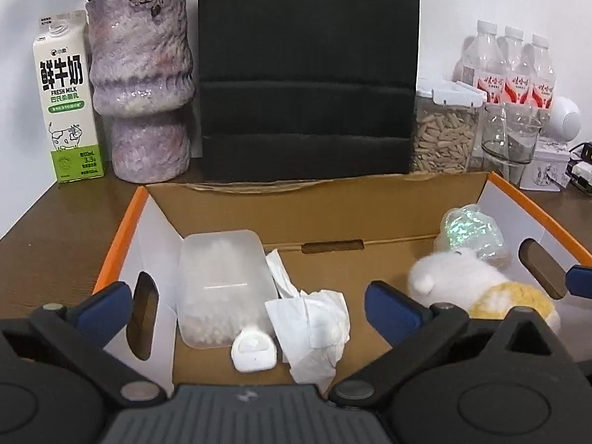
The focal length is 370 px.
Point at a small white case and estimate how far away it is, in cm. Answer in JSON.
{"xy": [252, 352], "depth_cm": 20.9}
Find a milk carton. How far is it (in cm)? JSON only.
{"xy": [66, 101], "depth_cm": 43.2}
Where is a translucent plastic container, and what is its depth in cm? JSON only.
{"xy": [220, 288], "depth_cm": 22.7}
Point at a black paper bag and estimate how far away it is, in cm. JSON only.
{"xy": [309, 52], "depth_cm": 38.8}
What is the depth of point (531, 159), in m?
0.402
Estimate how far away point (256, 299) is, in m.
0.220
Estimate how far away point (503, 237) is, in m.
0.276
